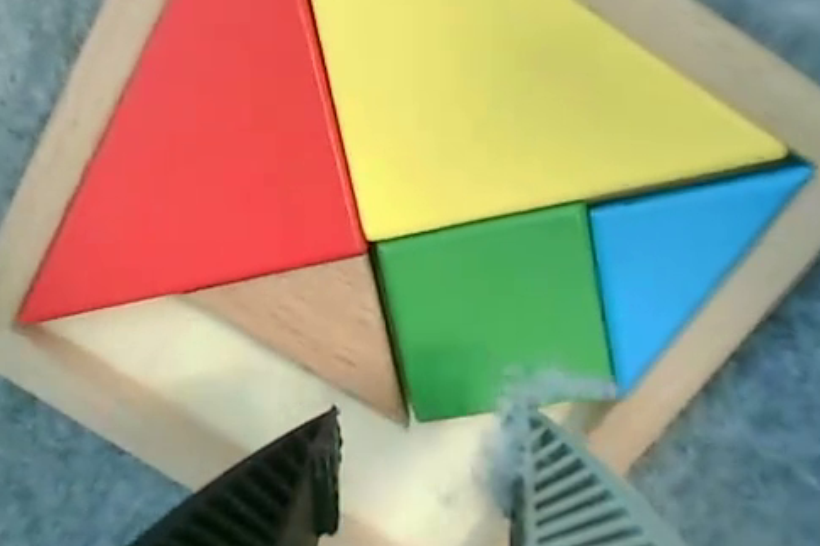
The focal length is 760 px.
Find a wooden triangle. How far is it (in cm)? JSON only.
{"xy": [315, 313], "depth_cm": 13.8}
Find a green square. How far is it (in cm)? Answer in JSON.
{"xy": [491, 300], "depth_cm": 13.3}
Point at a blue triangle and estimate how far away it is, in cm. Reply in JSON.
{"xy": [668, 245], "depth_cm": 12.7}
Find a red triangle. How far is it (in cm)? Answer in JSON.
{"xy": [217, 185], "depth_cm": 13.3}
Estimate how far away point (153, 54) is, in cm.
12.8
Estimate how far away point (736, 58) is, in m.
0.117
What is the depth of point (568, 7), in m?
0.118
